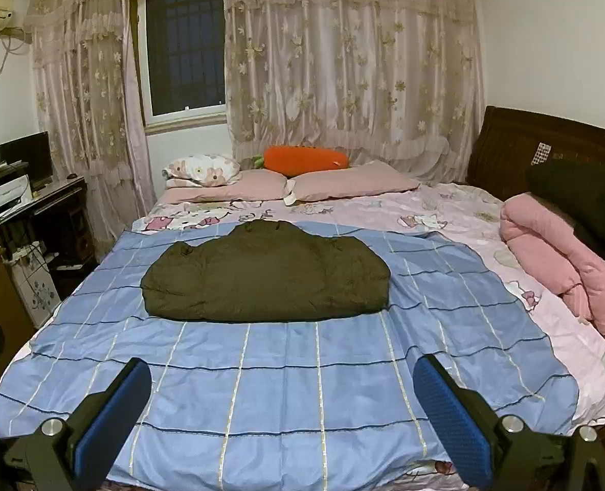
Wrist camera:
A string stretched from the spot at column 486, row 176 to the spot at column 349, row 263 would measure 157 cm.
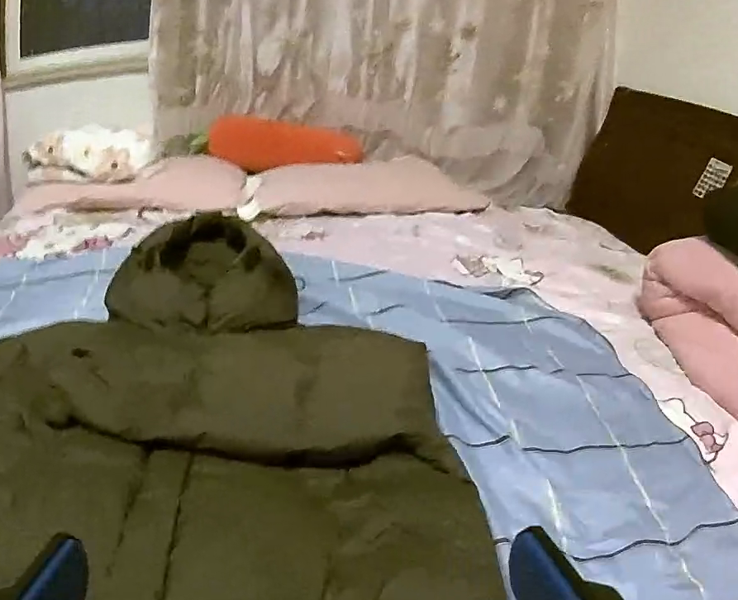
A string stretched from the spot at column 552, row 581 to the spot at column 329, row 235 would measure 115 cm.
